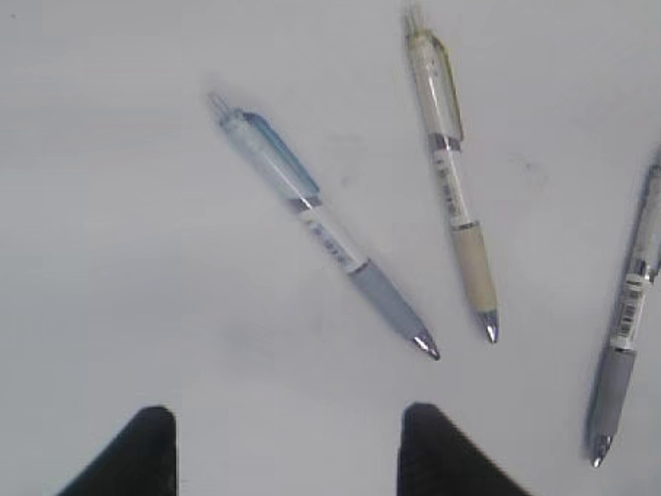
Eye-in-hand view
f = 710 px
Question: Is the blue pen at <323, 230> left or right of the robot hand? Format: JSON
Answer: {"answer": "right"}

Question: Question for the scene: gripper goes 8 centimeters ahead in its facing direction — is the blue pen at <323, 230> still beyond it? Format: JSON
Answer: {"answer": true}

